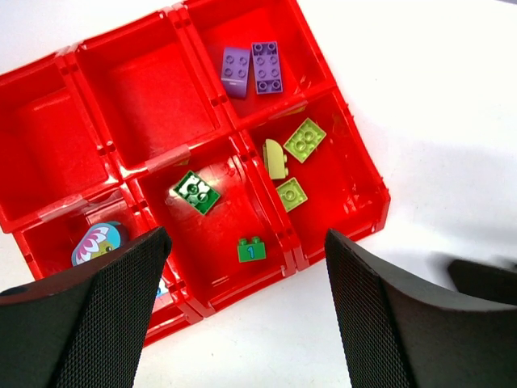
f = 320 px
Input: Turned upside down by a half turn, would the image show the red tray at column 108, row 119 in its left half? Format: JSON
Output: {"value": "no"}
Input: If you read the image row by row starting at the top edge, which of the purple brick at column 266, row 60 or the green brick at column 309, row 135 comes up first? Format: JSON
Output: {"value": "the purple brick"}
